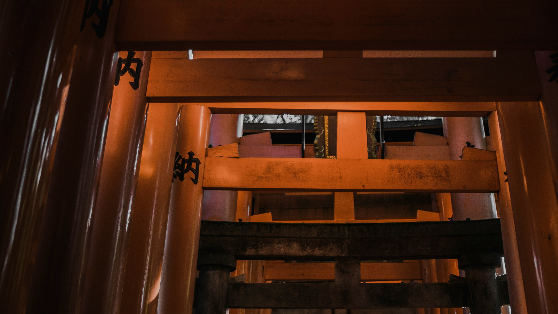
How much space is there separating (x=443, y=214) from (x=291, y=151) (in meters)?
4.15

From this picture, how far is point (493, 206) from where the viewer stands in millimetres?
7720

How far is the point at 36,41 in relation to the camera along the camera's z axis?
190 cm

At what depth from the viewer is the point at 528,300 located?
3.80 m

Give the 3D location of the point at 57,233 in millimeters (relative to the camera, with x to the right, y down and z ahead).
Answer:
(-1086, 372, 2448)

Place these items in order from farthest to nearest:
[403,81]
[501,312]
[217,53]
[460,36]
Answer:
[501,312]
[217,53]
[403,81]
[460,36]

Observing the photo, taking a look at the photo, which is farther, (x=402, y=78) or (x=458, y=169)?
(x=458, y=169)

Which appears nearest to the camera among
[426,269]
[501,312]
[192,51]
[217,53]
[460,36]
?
[460,36]

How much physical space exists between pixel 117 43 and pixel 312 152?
32.2 ft

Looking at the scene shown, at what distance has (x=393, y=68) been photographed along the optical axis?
3.69m

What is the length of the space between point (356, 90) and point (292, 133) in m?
10.7

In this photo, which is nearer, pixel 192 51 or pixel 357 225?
pixel 192 51

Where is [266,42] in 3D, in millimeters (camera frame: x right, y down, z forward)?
(-72, -669, 2833)

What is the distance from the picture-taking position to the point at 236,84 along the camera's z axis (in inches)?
151

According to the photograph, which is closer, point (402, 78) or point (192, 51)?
point (402, 78)

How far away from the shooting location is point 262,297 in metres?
5.63

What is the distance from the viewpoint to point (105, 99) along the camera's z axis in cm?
281

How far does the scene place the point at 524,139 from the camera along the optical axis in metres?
4.04

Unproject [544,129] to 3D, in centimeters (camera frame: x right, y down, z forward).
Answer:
(186, -19, 330)

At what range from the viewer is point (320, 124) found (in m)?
9.67

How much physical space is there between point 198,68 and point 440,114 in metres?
2.83

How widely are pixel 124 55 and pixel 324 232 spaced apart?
10.7 ft

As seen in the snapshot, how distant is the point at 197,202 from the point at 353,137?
1903 millimetres
